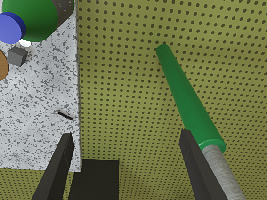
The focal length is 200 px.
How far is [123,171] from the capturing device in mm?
1913

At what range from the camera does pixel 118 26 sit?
1.132m

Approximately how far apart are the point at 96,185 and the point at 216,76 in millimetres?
1231

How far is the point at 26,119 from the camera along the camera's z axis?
50.4 cm

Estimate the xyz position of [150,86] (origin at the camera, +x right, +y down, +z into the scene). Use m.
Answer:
(0.115, -0.093, 1.377)

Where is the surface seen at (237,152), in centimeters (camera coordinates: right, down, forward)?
(94.5, 47.9, 182.0)

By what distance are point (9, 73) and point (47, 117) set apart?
14.0cm

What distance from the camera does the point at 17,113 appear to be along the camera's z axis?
0.492 meters

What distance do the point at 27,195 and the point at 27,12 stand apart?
7.882 feet

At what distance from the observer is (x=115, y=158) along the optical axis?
5.885 feet

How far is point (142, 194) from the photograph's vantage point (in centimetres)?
214.8

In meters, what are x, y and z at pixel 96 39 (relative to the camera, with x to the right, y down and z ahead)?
(-0.225, -0.366, 1.168)

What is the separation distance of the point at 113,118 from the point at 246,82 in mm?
996

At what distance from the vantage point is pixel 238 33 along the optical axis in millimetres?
1194

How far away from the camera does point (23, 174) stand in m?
1.875

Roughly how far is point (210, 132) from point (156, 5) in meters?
0.805

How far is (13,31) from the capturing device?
0.198 metres
